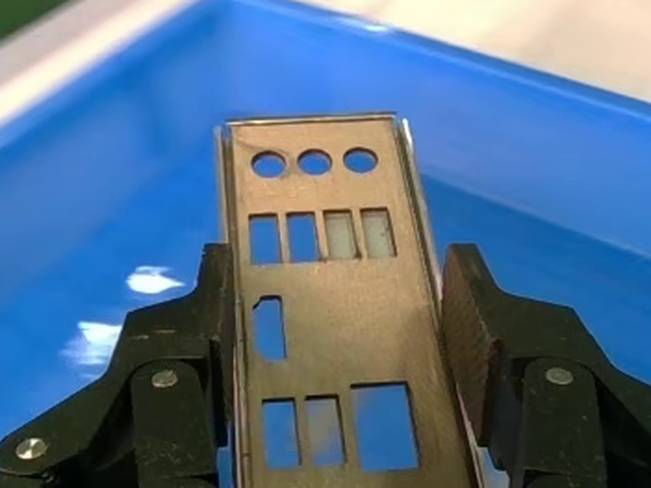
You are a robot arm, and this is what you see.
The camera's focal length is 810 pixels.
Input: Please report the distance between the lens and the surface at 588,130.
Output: Close to 347 mm.
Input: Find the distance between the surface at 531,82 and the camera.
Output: Estimated at 348 mm.
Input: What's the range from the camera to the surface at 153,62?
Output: Its depth is about 374 mm.
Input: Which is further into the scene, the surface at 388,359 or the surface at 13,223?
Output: It would be the surface at 13,223.
